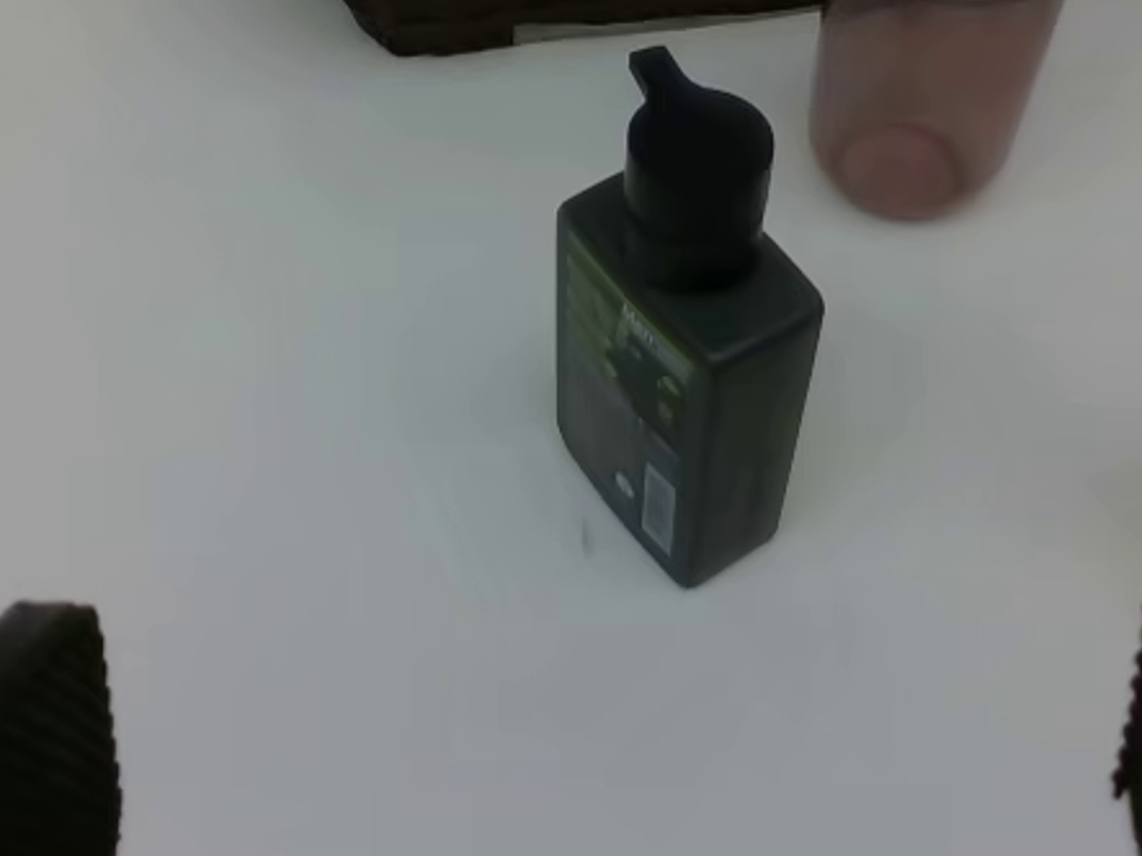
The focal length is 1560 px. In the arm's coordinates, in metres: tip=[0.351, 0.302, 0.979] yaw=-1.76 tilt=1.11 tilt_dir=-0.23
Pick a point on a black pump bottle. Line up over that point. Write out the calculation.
Black pump bottle: pixel (687, 380)
Going straight down, the gripper lands: below the picture
Error right in the picture ~ 0.036 m
Error up in the picture ~ 0.144 m
Picture right, in the arm's axes = (cos(yaw), sin(yaw)) = (cos(-1.76), sin(-1.76)) = (-0.188, -0.982)
Picture up, in the arm's axes = (-sin(yaw), cos(yaw)) = (0.982, -0.188)
Move = error right * picture right + error up * picture up = 0.036 * (-0.188, -0.982) + 0.144 * (0.982, -0.188) = (0.135, -0.062) m
New position = tip + move = (0.351, 0.302) + (0.135, -0.062) = (0.486, 0.240) m
Distance to move = sqrt(0.135**2 + (-0.062)**2) = 0.149 m
Lined up to begin with (within 0.02 m)? 0.149 >= 0.02, so no
